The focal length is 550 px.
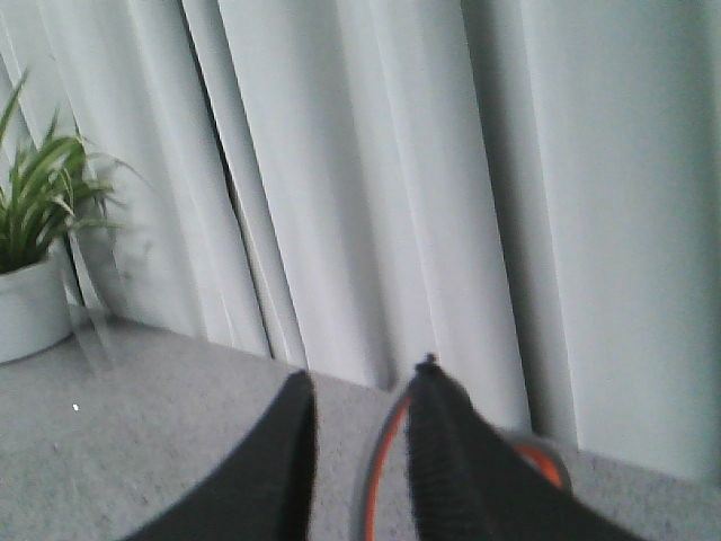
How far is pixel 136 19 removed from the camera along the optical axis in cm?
61.4

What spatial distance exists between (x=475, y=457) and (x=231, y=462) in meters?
0.04

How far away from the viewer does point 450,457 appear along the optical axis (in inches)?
3.30

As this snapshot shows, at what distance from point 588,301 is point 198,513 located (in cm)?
35.3

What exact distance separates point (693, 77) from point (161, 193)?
613mm

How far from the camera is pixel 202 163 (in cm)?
63.7

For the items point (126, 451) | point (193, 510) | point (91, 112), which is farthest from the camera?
point (91, 112)

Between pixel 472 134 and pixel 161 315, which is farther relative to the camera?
pixel 161 315

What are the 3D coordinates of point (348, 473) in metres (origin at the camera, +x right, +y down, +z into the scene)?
(-0.013, 0.170, 0.438)

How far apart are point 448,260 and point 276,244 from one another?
22.1cm

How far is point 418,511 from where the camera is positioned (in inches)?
4.01

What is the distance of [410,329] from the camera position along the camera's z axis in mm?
526

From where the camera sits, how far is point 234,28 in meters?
0.51

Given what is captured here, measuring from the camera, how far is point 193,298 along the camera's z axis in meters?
0.78

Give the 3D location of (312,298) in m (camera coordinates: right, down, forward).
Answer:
(-0.055, 0.041, 0.579)

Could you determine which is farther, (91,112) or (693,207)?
(91,112)

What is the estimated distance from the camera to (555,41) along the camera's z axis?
340 millimetres

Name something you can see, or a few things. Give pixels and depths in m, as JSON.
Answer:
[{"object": "scissors handle", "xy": [386, 457], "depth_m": 0.451}, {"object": "potted plant", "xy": [34, 258], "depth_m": 0.845}]
